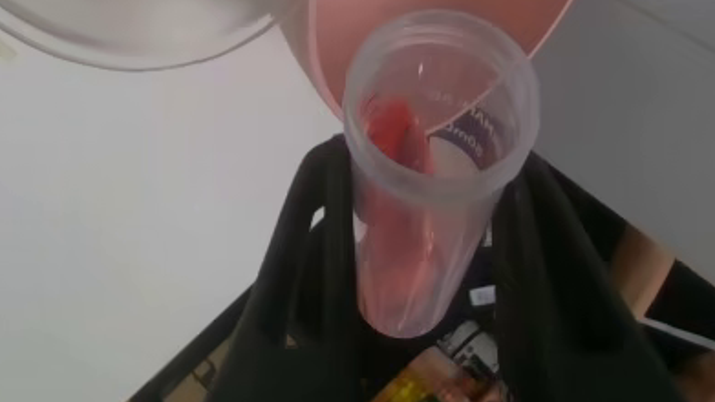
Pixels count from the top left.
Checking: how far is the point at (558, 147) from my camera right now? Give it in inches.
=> Approximately 27.5 inches.
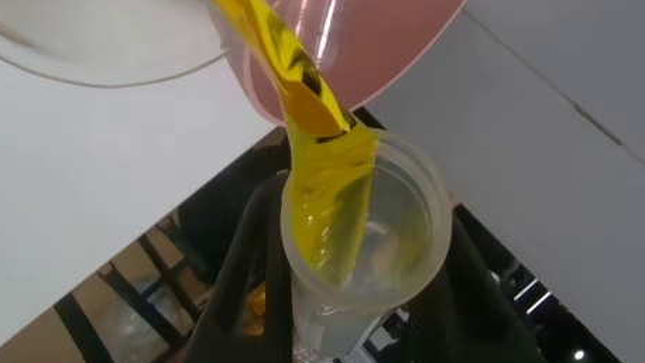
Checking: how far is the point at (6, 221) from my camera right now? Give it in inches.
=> Approximately 9.6 inches.
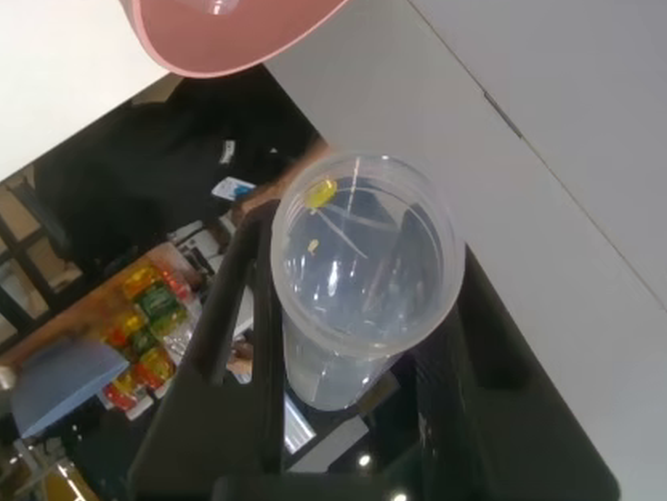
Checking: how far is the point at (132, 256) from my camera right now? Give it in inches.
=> Approximately 33.7 inches.
